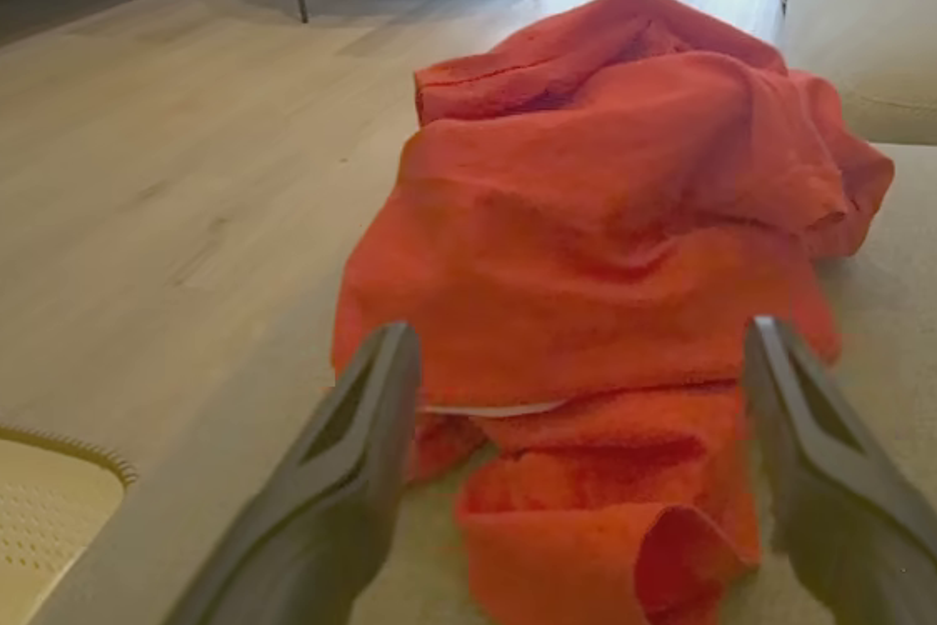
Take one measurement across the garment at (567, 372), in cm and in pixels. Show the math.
True size ~ 20.5 cm
Edges: (481, 607), (700, 12)
Size in pixels = sqrt((700 - 481)**2 + (607 - 12)**2) = 634 px
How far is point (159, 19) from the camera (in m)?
2.11
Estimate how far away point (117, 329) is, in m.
0.98
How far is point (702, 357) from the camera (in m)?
0.24
